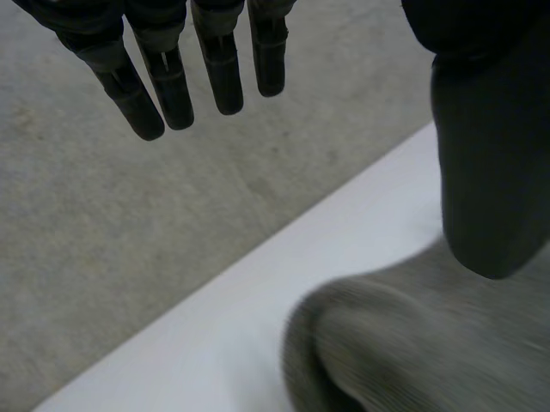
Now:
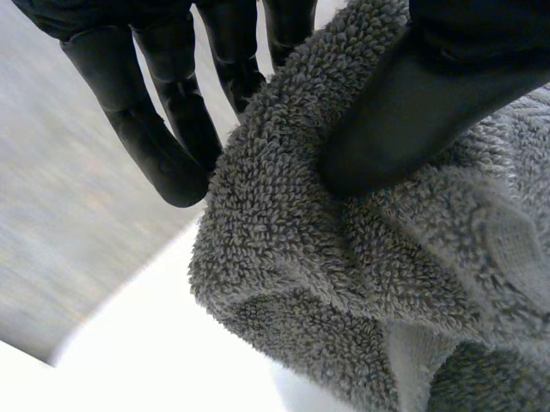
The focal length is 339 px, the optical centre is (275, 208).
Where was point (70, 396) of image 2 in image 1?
out of view
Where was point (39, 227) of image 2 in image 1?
[35, 291]
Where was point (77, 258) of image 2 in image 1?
[64, 324]
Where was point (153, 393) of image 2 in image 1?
out of view
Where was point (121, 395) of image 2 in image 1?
out of view
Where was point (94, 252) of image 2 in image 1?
[81, 320]
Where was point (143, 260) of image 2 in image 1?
[127, 333]
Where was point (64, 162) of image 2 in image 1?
[72, 233]
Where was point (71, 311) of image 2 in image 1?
[47, 377]
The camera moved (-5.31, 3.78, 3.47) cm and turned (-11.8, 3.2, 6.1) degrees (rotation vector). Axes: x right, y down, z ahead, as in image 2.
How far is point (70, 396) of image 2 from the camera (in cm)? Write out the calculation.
Same point in image 1: out of view, so can't triangulate
Depth by eye ≈ 46.4 cm
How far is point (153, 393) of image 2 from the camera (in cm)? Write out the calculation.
Same point in image 1: out of view, so can't triangulate
Depth by eye ≈ 37.1 cm
